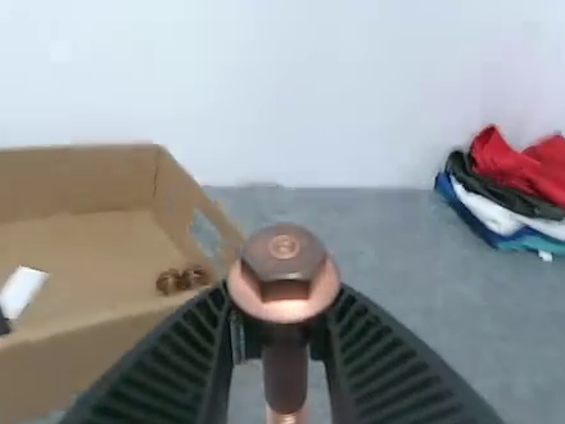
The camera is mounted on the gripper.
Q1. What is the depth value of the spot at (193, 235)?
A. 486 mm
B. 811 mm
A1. A. 486 mm

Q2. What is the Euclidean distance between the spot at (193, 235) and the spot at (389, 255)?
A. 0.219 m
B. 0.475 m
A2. A. 0.219 m

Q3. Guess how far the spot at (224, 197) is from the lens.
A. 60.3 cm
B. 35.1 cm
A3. A. 60.3 cm

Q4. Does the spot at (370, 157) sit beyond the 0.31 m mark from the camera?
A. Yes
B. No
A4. A. Yes

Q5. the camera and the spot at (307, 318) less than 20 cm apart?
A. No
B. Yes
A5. B. Yes

